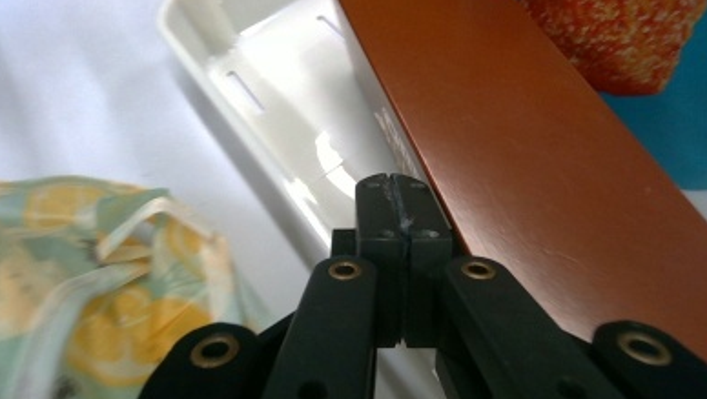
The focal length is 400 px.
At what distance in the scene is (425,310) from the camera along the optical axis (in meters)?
0.077

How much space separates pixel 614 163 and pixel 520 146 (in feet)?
0.073

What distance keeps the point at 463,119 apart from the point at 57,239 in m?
0.122

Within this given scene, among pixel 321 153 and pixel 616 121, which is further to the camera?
pixel 321 153

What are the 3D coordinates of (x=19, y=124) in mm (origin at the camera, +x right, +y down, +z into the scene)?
(-177, -40, 212)

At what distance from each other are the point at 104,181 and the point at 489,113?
12.9 centimetres

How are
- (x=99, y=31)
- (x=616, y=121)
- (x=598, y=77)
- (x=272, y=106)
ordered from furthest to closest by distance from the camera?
(x=99, y=31) → (x=272, y=106) → (x=598, y=77) → (x=616, y=121)

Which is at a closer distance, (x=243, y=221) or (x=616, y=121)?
(x=616, y=121)

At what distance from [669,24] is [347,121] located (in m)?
0.114

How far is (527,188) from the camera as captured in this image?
93 millimetres

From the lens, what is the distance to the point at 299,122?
0.179 metres

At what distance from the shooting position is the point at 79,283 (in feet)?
0.343

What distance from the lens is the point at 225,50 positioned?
0.670ft

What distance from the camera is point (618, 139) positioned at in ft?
0.309

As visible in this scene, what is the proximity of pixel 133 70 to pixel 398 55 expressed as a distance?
0.177 m

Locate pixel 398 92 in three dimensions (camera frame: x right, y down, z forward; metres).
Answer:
(0.012, -0.029, 0.105)

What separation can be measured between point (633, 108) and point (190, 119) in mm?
182

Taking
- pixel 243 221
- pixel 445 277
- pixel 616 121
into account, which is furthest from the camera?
pixel 243 221

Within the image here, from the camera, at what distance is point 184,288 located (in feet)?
0.362

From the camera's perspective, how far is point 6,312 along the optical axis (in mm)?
80

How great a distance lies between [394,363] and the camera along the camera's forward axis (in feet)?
0.417

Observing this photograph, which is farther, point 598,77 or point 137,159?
point 137,159

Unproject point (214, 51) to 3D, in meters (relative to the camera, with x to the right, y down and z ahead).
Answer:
(-0.071, -0.075, 0.202)
